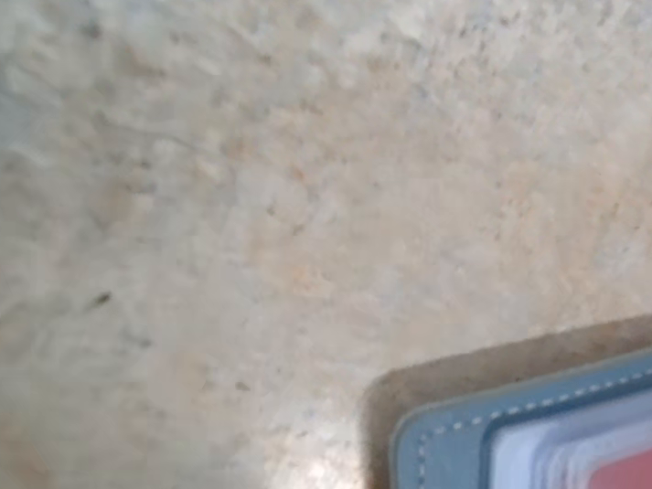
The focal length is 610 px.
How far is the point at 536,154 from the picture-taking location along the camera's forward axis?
3.48 inches

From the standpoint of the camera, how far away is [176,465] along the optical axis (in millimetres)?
74

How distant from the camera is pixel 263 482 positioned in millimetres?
78

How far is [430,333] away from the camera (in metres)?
0.085

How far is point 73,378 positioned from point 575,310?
72 mm

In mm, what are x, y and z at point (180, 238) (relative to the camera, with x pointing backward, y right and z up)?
(-72, -16, 0)

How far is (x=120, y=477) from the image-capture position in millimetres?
72

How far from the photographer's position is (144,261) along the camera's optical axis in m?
0.071

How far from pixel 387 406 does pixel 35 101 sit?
53mm

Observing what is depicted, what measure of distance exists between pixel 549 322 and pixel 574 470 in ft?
0.071

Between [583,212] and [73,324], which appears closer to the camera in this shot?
[73,324]

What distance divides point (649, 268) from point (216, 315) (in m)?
0.071

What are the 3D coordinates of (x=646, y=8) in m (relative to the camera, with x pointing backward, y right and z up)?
(-0.093, 0.046, 0.031)

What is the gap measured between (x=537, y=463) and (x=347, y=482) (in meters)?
0.027

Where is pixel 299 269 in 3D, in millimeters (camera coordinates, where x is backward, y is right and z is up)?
(-78, -3, -4)

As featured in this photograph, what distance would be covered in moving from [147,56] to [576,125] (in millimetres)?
58

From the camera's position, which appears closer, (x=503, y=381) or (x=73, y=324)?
(x=73, y=324)

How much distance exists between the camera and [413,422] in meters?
0.080

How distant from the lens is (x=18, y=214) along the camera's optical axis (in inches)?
2.63

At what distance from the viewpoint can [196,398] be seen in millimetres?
74
